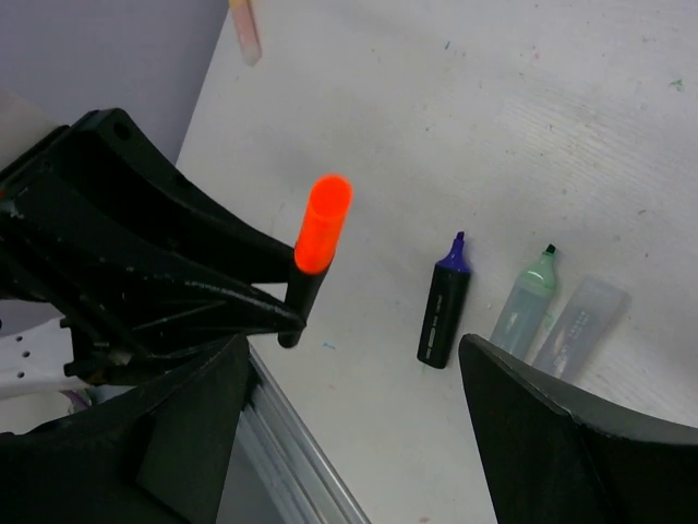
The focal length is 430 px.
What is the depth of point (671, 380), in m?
0.225
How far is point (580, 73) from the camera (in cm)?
26.1
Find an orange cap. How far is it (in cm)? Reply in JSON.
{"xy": [331, 193], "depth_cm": 15.9}
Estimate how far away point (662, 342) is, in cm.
22.8
